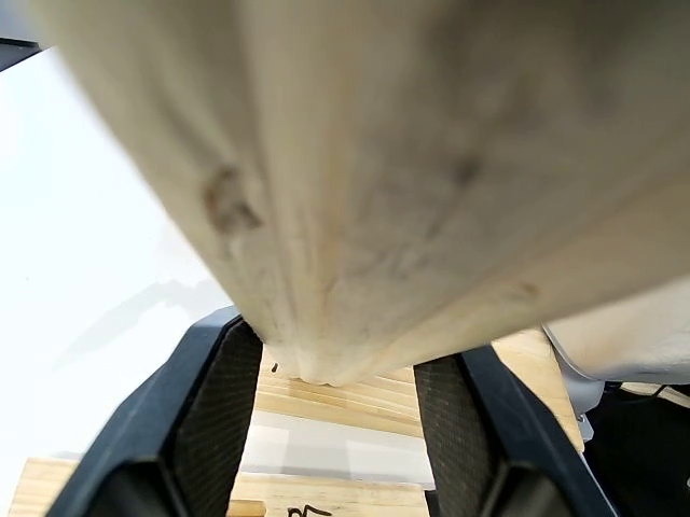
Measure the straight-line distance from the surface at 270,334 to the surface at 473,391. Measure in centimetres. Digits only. 4.8
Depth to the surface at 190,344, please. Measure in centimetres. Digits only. 6.7
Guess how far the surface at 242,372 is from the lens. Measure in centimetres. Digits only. 7.5
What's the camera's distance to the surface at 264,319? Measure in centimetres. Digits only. 7.5
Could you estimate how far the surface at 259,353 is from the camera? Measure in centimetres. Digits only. 8.0
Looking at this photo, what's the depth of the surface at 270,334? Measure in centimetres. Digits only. 8.2
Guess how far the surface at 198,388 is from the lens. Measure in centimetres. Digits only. 6.1
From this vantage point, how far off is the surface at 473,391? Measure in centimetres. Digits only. 6.3
